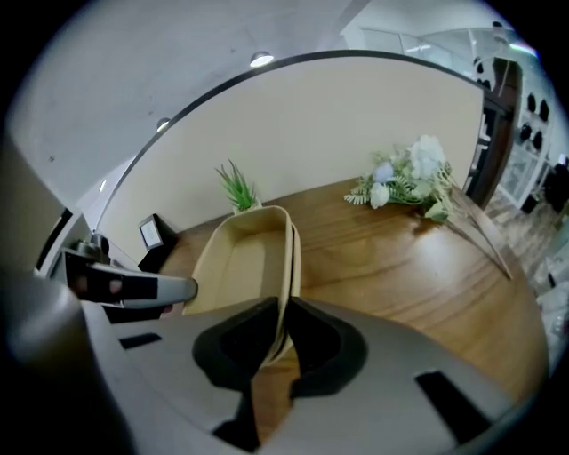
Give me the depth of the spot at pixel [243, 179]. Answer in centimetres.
22.8 centimetres.
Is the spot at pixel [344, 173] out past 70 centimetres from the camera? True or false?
False.
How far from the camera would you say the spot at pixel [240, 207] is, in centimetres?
24.7 centimetres.
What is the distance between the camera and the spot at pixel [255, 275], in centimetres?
15.0 centimetres.
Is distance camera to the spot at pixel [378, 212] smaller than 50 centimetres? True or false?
True.
